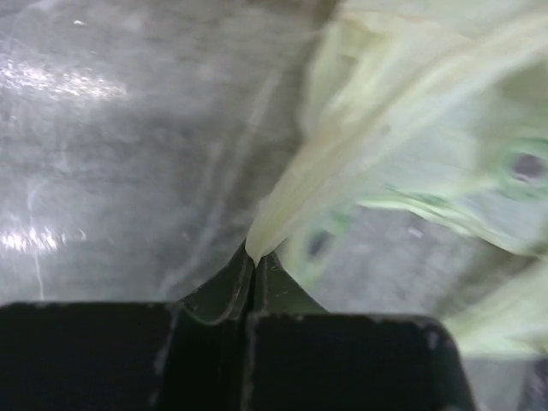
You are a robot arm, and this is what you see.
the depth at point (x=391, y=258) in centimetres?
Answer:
24.1 cm
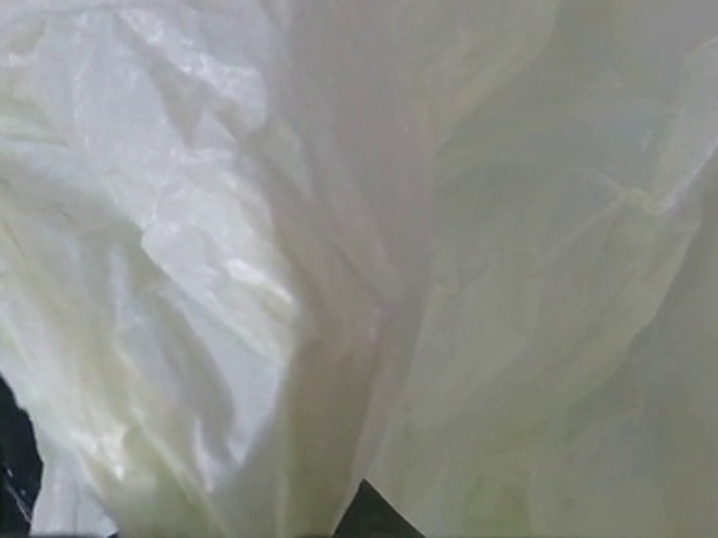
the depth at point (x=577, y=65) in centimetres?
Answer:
26.0 cm
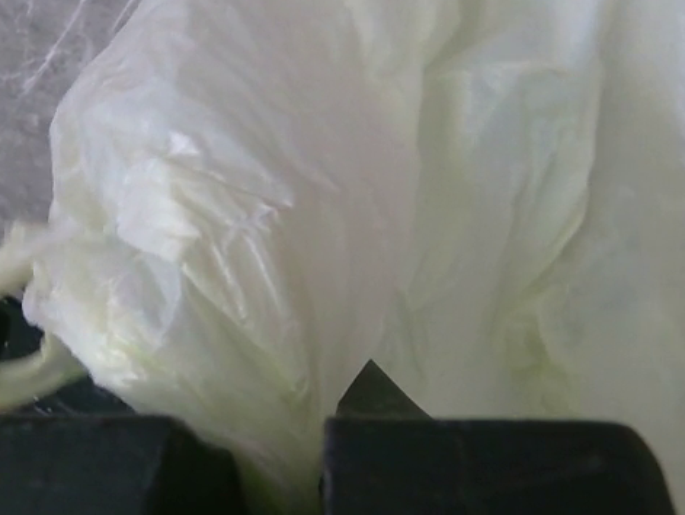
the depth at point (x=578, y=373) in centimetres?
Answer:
25.3 cm
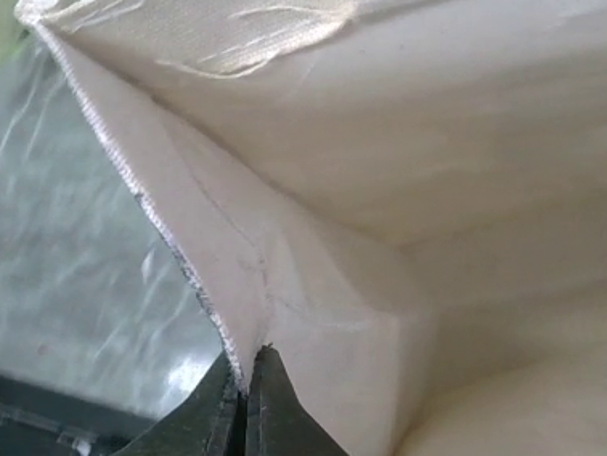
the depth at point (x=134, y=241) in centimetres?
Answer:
48.9 cm
